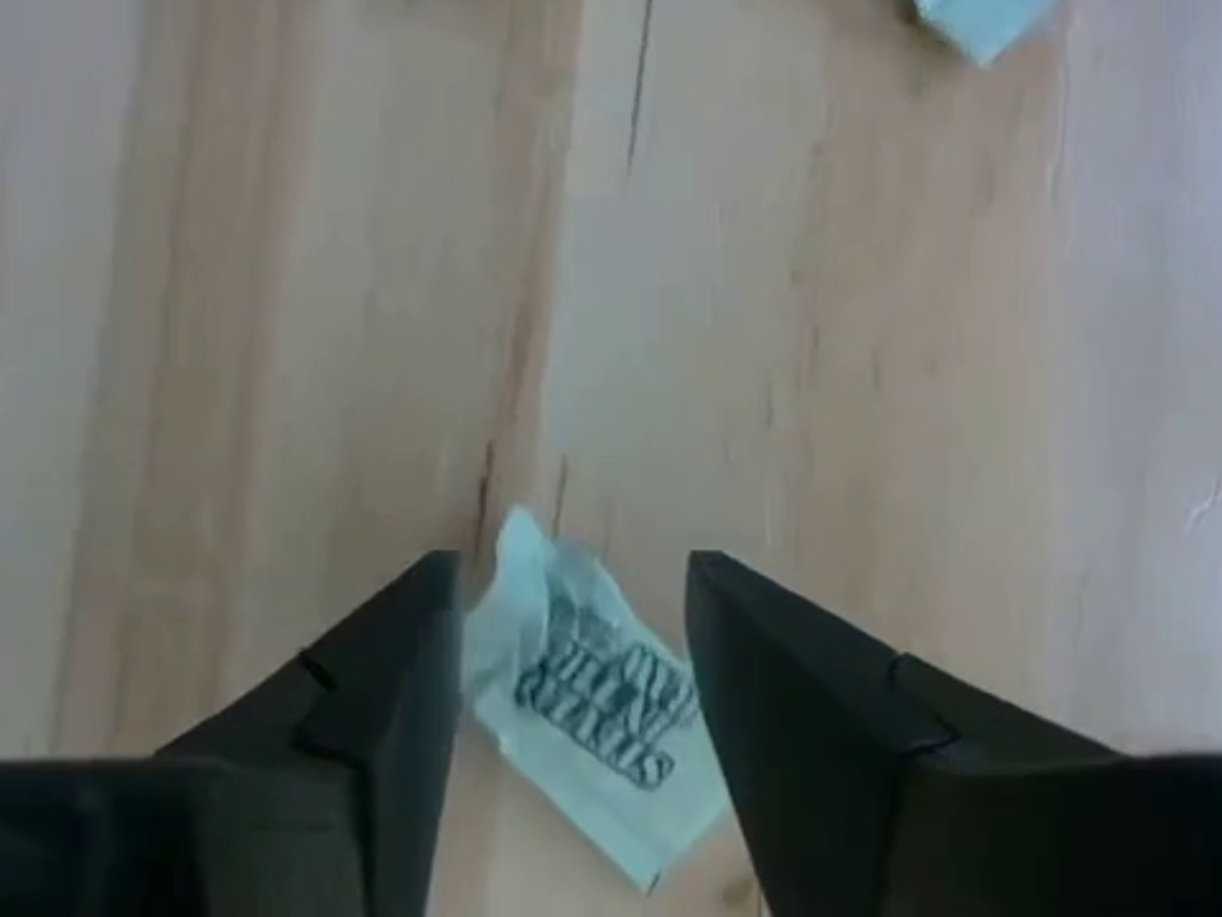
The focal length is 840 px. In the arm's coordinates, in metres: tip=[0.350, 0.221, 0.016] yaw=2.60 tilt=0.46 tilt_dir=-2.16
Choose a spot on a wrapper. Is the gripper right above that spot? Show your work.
Wrapper: at (591, 689)
Going straight down, the gripper lands at: (581, 589)
Gap right in the picture ≈ 0.001 m
Gap up in the picture ≈ -0.016 m
Picture right, in the arm's axes = (cos(yaw), sin(yaw)) = (cos(2.60), sin(2.60)) = (-0.857, 0.516)
Picture up, in the arm's axes = (-sin(yaw), cos(yaw)) = (-0.516, -0.857)
Move = gap right × picture right + gap up × picture up = 0.001 × (-0.857, 0.516) + (-0.016) × (-0.516, -0.857) = (0.007, 0.014) m
Target = tip + move = (0.350, 0.221) + (0.007, 0.014) = (0.357, 0.235) m
Length of the move = √(0.007² + 0.014²) = 0.016 m
Lined up (within 0.02 m)? 0.016 < 0.02, so yes
